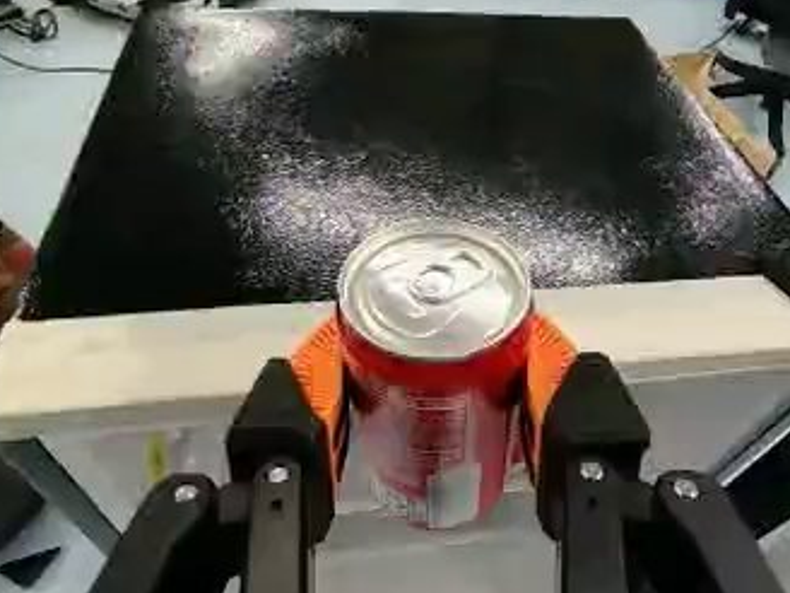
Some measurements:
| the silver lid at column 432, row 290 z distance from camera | 169 mm |
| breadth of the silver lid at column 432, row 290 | 56 mm |
